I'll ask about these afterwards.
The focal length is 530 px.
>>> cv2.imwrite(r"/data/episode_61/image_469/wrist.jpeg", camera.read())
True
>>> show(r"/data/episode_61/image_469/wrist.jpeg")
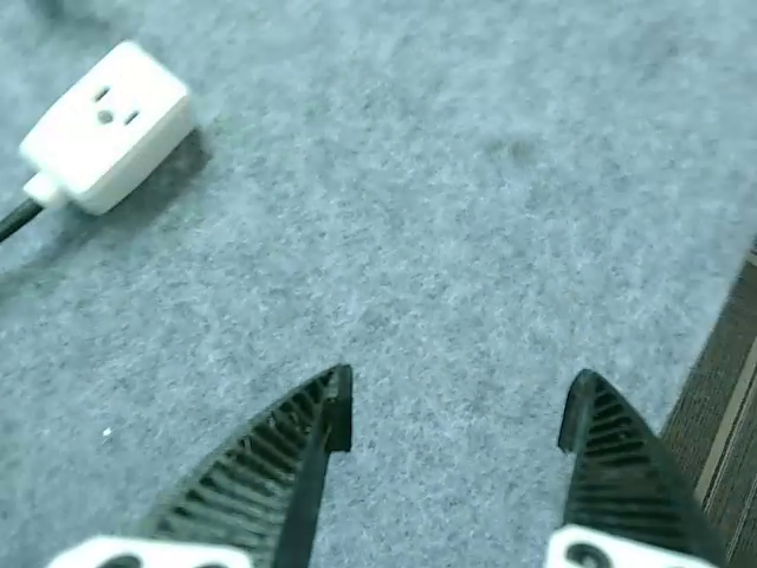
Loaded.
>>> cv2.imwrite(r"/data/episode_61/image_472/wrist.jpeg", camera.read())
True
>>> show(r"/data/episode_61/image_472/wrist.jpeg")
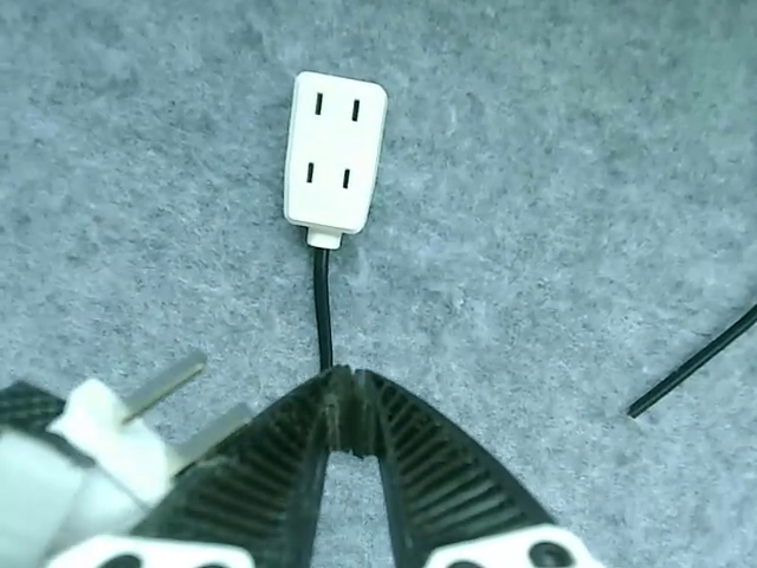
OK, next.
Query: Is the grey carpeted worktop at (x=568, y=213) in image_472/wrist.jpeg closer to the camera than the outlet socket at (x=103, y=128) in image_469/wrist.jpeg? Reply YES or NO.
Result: NO.
